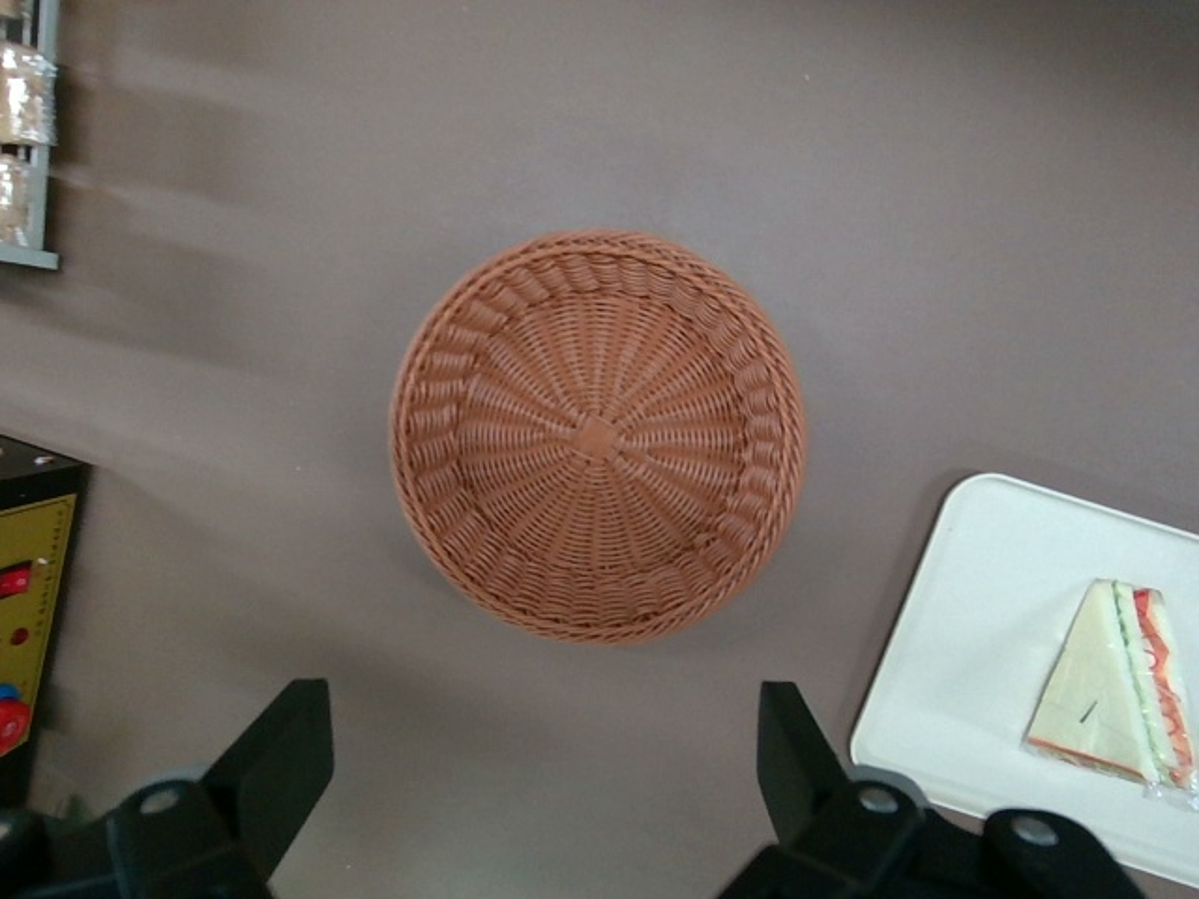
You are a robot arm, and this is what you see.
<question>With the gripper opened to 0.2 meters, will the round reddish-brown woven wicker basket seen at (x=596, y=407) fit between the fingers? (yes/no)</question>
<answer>No.</answer>
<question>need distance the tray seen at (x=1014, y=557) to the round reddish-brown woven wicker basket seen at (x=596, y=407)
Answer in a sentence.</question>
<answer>The distance of the tray seen at (x=1014, y=557) from the round reddish-brown woven wicker basket seen at (x=596, y=407) is about 0.338 meters.</answer>
